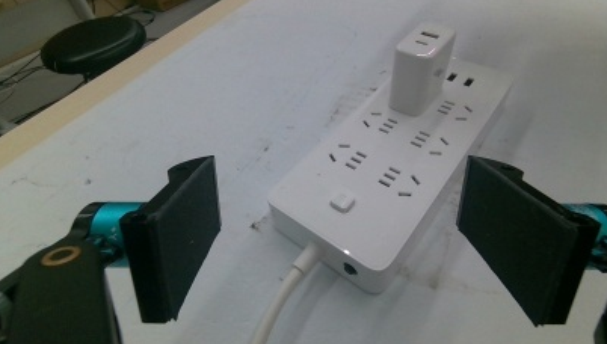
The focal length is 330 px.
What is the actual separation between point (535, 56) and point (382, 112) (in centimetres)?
21.1

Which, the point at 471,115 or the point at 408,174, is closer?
the point at 408,174

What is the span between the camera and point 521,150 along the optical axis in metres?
0.249

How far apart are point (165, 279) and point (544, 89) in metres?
0.351

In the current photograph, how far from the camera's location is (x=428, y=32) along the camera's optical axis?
0.225 meters

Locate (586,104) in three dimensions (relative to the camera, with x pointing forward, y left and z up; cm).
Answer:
(27.6, -24.5, 5.8)

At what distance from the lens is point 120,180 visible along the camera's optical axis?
0.271 m

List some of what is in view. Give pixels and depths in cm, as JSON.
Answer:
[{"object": "charger", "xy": [419, 68], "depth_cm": 21.9}, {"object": "power strip", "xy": [390, 178], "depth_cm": 20.5}]

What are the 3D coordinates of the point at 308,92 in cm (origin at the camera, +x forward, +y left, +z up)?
(32.7, -0.5, 7.9)

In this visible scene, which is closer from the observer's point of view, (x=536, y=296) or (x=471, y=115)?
(x=536, y=296)

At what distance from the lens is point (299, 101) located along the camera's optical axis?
1.043 ft

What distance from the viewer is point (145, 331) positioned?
186 millimetres

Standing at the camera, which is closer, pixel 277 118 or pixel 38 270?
pixel 38 270

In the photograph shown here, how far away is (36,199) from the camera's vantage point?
0.266 meters

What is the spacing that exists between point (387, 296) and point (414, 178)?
7.2cm

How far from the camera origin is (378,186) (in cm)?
20.2

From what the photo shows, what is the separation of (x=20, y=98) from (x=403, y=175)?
2.280 m

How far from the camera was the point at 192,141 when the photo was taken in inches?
11.62
